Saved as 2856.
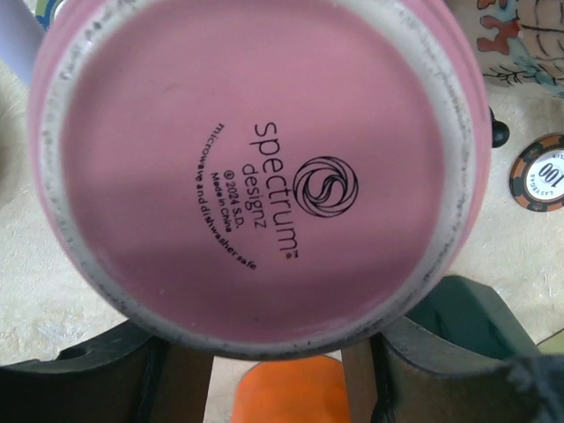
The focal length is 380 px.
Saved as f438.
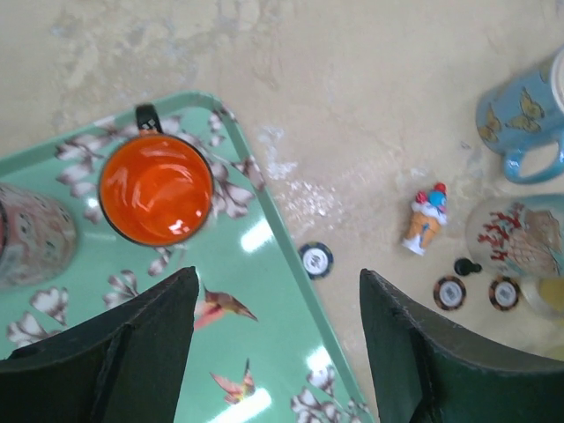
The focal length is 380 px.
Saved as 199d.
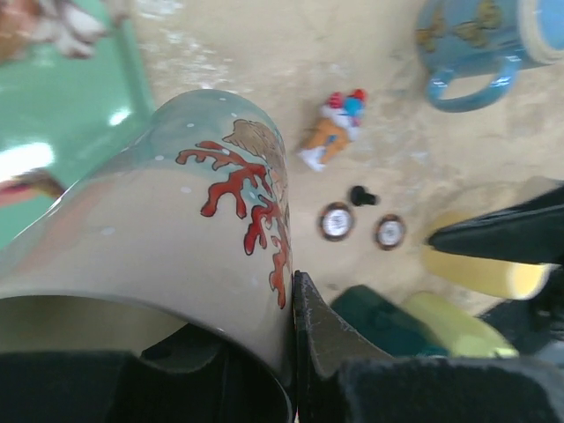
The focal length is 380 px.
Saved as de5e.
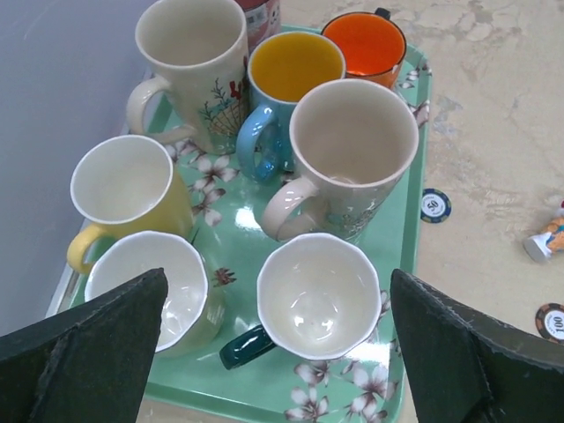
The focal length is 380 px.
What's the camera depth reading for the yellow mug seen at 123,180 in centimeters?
33.4
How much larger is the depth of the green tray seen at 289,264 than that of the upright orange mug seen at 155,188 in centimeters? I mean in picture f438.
5.7
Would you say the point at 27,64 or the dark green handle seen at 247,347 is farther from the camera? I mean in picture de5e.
point at 27,64
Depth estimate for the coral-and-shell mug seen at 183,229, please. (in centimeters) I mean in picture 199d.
9.4
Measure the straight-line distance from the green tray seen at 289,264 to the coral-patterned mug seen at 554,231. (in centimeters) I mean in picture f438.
24.2
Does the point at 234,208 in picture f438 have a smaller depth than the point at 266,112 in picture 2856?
no
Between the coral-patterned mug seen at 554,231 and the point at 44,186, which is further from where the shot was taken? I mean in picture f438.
point at 44,186
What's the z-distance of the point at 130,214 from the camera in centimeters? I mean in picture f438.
31.6
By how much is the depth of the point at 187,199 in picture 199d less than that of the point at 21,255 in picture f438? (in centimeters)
16.5
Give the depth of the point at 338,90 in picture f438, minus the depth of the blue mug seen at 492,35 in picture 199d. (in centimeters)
12.4
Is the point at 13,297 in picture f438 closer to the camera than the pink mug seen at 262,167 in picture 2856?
no
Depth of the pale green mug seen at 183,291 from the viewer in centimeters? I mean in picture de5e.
26.9
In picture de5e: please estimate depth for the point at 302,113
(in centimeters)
27.9
